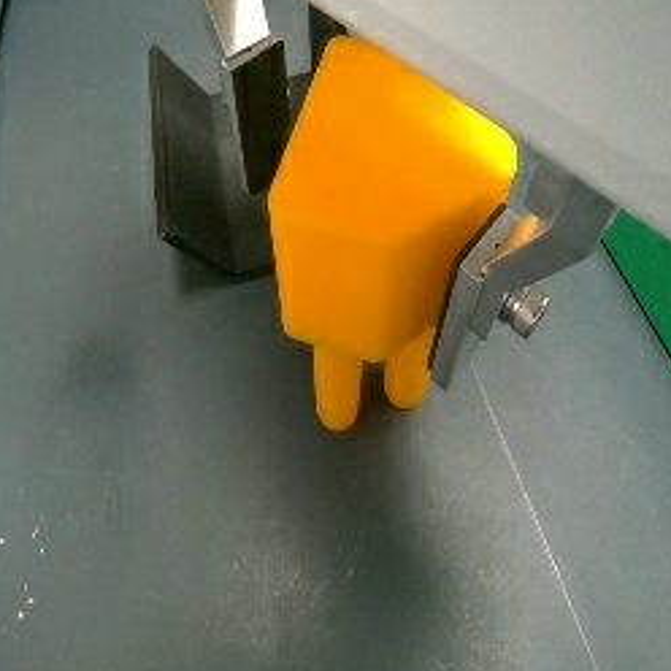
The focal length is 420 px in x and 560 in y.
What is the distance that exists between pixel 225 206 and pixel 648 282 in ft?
0.712

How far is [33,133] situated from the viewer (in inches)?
10.64

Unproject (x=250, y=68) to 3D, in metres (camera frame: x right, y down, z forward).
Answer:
(-0.029, -0.068, 0.143)

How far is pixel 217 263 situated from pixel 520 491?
15.6 centimetres

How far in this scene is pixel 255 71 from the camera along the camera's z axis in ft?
0.477

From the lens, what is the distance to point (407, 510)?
0.561 ft

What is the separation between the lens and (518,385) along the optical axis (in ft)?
0.640

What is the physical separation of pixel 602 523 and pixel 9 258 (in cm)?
30.4

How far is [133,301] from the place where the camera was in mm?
214

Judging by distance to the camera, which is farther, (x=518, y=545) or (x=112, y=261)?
(x=112, y=261)

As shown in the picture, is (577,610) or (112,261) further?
(112,261)

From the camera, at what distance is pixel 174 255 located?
8.93 inches

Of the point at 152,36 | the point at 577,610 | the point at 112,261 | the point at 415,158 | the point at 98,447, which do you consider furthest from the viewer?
the point at 152,36

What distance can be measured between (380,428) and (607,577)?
0.095 m

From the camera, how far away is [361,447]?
0.597 feet

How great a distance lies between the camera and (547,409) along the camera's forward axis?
19.0cm

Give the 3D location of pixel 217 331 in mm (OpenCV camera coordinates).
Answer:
(-58, -1, 206)

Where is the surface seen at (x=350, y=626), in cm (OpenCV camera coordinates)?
(0.5, 8.0, 15.3)

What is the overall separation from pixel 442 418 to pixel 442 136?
10.4 cm

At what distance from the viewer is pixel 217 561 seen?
0.532 ft

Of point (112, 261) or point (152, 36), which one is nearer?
point (112, 261)

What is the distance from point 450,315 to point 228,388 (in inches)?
4.38

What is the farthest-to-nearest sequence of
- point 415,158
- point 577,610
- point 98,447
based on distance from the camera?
point 98,447, point 577,610, point 415,158
